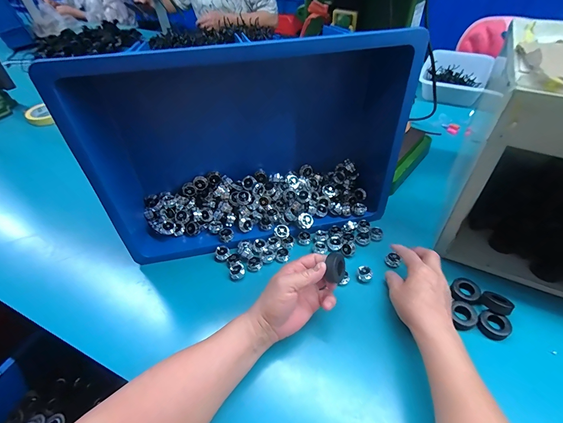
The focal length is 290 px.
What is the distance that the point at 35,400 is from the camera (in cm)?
56.2

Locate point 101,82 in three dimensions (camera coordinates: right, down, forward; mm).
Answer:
(-211, -151, 343)

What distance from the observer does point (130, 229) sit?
484mm

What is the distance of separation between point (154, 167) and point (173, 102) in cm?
13.6

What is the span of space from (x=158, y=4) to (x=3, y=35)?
1.32 m

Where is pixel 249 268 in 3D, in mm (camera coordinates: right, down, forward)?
(-52, 93, 479)

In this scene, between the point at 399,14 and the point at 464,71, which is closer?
the point at 399,14

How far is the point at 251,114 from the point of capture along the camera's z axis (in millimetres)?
526

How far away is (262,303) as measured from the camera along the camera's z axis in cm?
35.5

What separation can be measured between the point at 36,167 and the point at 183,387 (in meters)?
1.13

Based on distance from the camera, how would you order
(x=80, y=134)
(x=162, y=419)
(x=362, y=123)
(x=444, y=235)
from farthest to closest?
(x=362, y=123)
(x=444, y=235)
(x=80, y=134)
(x=162, y=419)

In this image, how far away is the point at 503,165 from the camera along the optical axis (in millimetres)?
676

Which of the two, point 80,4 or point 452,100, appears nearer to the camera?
point 452,100

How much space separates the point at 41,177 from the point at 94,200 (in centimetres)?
19.1

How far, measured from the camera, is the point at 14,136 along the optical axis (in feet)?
3.12

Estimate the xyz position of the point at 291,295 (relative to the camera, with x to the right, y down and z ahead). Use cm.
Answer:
(1.2, 10.1, 35.1)

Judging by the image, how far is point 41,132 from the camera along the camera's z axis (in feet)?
3.12

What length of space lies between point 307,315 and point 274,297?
6.4 centimetres

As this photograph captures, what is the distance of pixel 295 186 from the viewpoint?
54.2 centimetres

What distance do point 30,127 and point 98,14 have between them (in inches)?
63.99

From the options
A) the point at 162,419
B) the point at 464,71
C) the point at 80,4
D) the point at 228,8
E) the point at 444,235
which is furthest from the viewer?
the point at 80,4

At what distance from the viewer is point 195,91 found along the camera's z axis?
0.46 metres

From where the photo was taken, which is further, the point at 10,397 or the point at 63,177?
the point at 63,177
